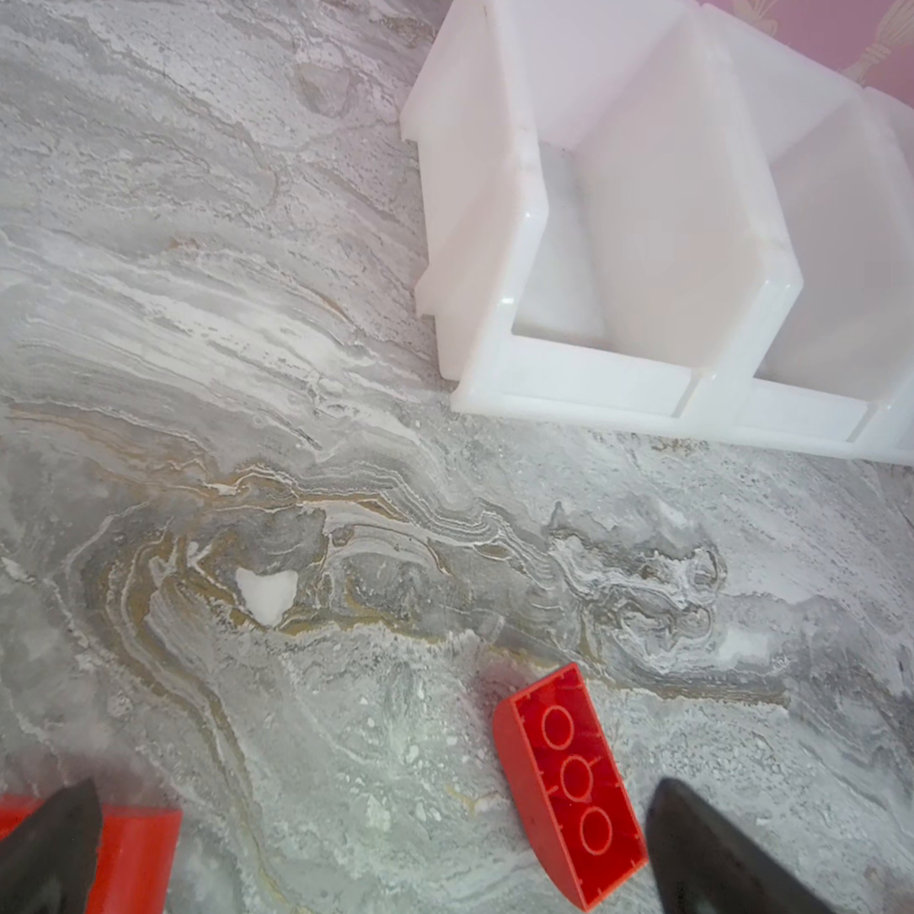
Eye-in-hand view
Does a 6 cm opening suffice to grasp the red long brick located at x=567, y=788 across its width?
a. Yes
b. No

a

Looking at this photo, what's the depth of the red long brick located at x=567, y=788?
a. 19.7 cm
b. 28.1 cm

a

